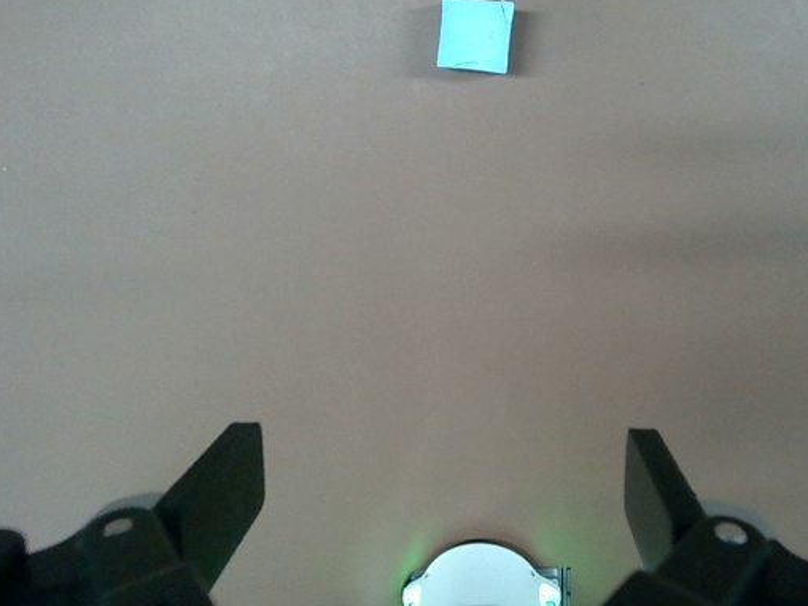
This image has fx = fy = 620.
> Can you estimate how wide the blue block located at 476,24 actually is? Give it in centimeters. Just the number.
5.9
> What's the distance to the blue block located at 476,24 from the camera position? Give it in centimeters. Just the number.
52.6
